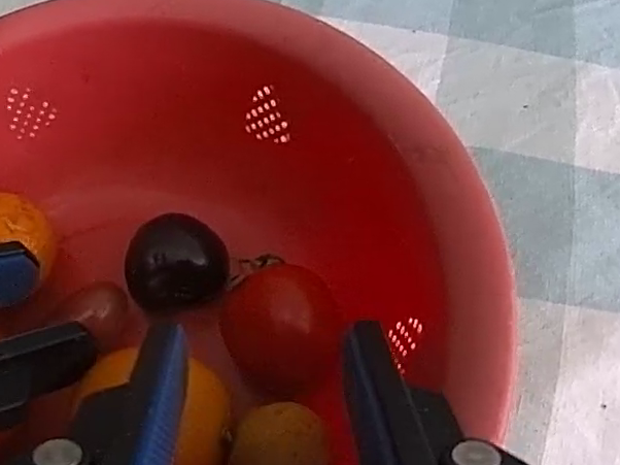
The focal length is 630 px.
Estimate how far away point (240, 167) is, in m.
0.20
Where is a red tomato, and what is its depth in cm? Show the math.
Position in the image: (279, 317)
Opposite edges: (252, 273), (315, 384)
Size in the image = sqrt((315 - 252)**2 + (384 - 273)**2) = 128 px
Physical size ~ 3.2 cm
Distance from the camera = focal length * physical size / size in the image = 630 * 3.2 / 128 = 15.8 cm
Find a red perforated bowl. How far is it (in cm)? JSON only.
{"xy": [118, 107], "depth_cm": 19.8}
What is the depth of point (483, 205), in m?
0.13
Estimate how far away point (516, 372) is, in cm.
11.1
